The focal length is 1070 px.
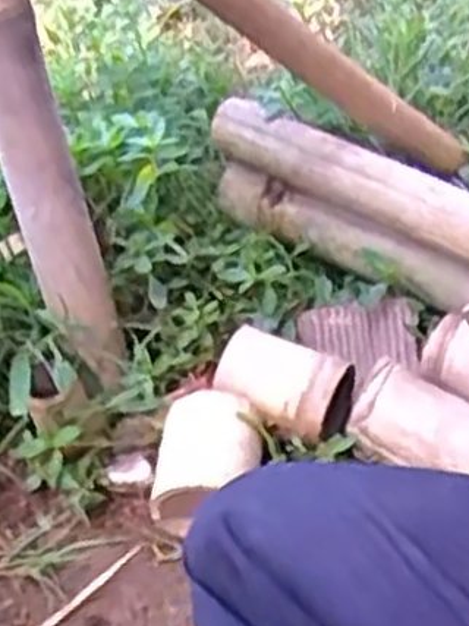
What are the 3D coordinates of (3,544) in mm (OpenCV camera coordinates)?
(-187, 188, 884)

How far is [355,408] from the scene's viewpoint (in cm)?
87.9

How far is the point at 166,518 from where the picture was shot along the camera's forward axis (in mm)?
847

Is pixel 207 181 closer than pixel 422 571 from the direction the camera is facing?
No

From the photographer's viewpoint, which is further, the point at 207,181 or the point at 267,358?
the point at 207,181

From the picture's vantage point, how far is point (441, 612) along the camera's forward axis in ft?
1.60

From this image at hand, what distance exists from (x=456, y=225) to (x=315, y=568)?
17.39 inches

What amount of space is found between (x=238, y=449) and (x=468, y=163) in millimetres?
365

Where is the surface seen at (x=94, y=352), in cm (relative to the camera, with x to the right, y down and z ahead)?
(-11.9, 3.4, 92.5)

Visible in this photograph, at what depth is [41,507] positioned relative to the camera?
0.91m

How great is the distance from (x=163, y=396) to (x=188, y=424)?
9.6 centimetres

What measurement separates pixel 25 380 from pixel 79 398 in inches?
2.08

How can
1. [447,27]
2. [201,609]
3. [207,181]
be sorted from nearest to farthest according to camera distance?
[201,609] → [207,181] → [447,27]

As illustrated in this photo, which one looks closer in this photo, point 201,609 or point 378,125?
point 201,609

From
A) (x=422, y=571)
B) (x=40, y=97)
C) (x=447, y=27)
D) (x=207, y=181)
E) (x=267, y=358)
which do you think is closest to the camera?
(x=422, y=571)

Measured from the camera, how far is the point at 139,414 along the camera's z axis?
0.94 metres

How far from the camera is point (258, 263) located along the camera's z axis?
0.97m

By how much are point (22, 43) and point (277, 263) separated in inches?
12.42

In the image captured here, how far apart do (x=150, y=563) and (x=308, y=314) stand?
26.5cm

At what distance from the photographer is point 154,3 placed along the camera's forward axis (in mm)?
1377

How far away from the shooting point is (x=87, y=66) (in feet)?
3.80

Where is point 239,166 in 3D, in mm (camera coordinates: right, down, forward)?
(5, -143, 1039)

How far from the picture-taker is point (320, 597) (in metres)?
0.51
